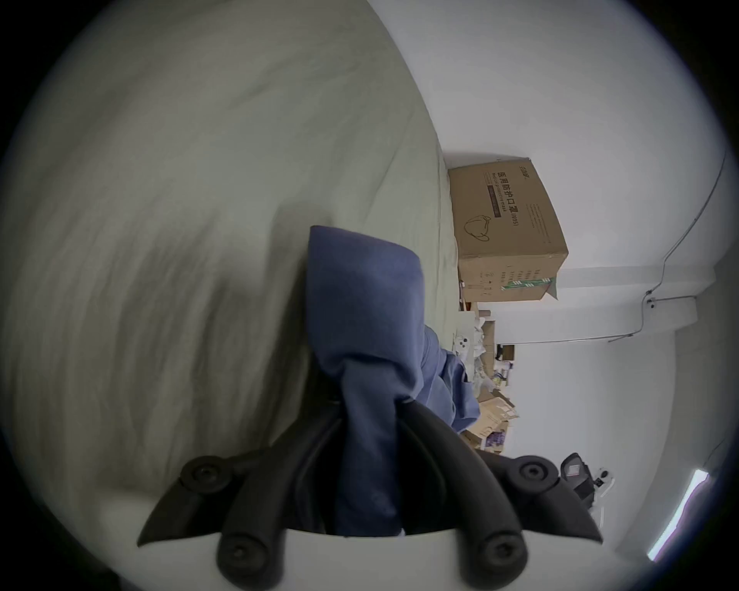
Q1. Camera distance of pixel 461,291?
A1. 43.0 in

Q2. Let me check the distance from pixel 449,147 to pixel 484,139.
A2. 7.6 in

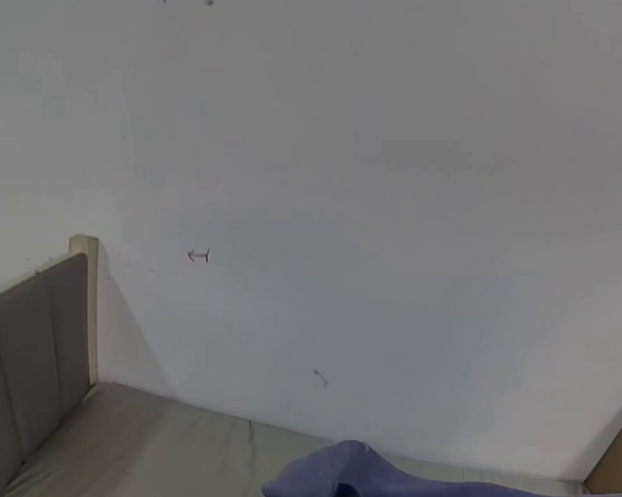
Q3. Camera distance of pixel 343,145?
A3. 31.1 in

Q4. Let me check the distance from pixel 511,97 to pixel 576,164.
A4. 7.9 in

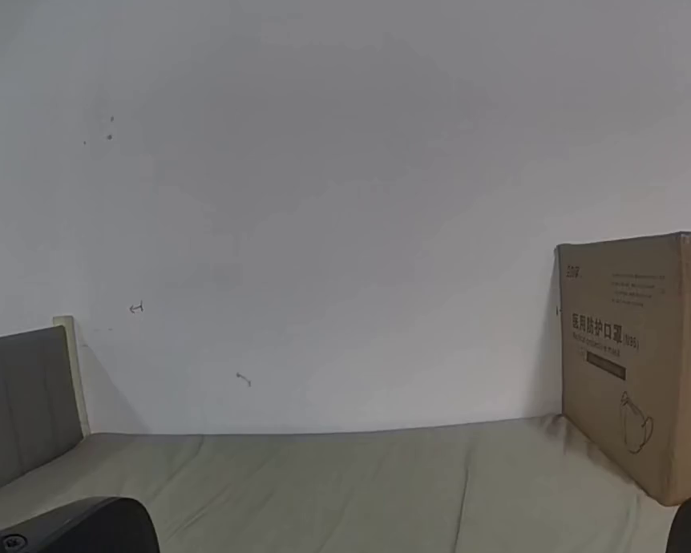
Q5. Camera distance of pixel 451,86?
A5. 47.8 in

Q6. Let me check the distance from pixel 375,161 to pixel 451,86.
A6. 12.4 in

